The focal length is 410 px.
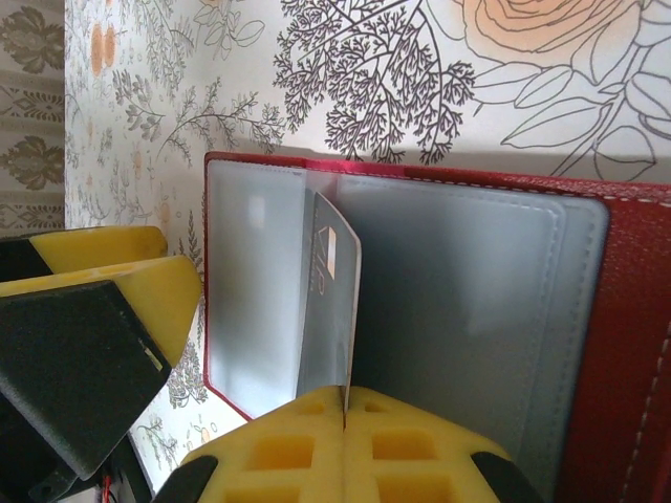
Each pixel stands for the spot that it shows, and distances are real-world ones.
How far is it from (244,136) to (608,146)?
0.412 ft

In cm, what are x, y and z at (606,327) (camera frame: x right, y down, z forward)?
(4.6, 1.3, 6.9)

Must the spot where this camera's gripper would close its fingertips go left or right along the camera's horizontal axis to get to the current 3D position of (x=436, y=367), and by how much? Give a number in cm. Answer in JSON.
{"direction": "right", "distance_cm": 2.1}

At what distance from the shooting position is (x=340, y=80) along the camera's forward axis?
11.8 centimetres

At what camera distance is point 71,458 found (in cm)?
11.4

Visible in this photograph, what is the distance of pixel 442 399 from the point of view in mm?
93

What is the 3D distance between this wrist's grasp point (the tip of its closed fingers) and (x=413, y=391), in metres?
0.018

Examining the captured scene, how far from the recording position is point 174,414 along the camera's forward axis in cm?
24.1

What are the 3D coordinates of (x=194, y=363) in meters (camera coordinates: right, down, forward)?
(-0.075, 0.058, 0.212)

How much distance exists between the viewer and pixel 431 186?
0.303 ft

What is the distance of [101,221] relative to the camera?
0.347 m

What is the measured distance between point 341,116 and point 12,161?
21.82 inches

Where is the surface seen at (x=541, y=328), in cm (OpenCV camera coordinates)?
(3.8, 1.5, 7.7)

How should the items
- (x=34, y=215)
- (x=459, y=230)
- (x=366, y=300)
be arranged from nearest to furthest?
(x=459, y=230) < (x=366, y=300) < (x=34, y=215)

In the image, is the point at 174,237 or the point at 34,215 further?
the point at 34,215

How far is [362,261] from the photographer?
4.26 inches

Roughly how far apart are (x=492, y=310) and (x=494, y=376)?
14 millimetres

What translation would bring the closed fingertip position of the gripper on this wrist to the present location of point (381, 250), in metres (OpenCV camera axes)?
(0.010, -0.036, 0.010)

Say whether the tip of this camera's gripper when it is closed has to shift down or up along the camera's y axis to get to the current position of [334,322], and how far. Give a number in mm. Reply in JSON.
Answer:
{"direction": "up", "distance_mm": 18}

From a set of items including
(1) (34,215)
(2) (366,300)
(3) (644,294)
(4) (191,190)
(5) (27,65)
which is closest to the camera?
(3) (644,294)

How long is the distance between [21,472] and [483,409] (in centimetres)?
12.6

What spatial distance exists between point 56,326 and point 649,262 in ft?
0.437

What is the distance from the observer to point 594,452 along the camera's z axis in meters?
0.072

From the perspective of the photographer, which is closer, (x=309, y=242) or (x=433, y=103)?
(x=433, y=103)

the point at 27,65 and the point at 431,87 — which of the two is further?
the point at 27,65

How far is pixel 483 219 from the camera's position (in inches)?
3.30

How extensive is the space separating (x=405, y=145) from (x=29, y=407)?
119mm
